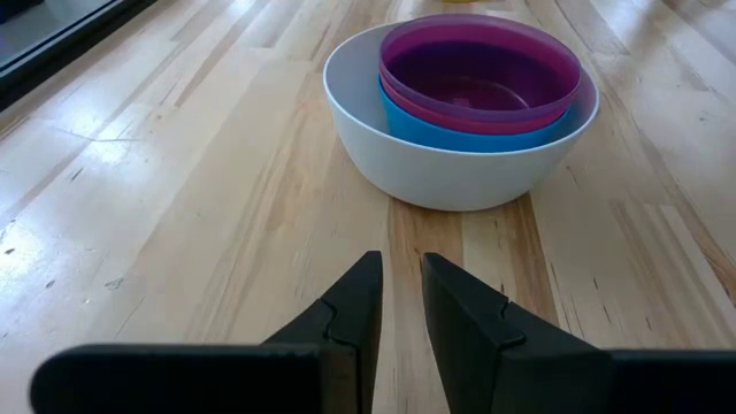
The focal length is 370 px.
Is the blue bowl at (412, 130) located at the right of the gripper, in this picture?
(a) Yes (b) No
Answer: a
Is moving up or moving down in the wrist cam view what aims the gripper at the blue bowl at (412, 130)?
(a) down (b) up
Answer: b
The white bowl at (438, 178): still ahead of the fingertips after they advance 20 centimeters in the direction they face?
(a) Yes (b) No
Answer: b
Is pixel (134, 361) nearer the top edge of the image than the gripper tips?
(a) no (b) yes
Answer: a
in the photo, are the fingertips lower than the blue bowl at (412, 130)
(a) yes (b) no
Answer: a
